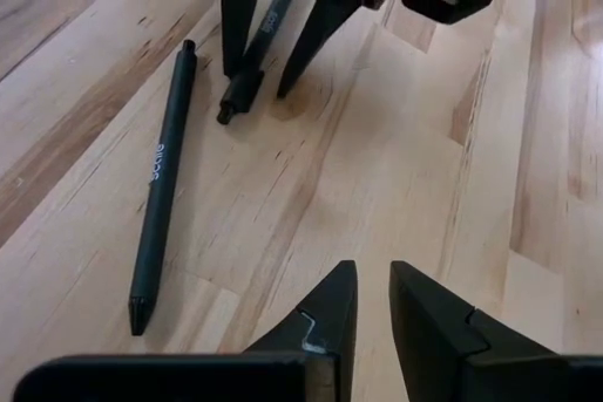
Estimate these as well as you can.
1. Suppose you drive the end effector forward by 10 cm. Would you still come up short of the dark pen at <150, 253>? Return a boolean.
False
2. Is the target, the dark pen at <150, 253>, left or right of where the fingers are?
Left, no doubt.
